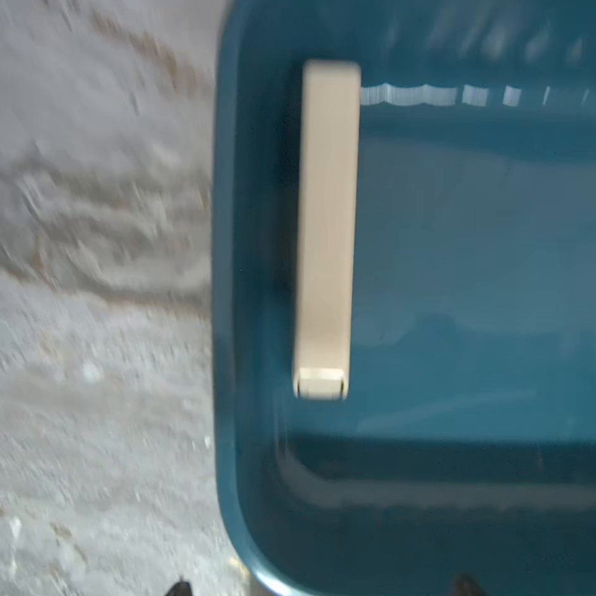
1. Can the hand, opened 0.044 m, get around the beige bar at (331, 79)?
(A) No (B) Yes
B
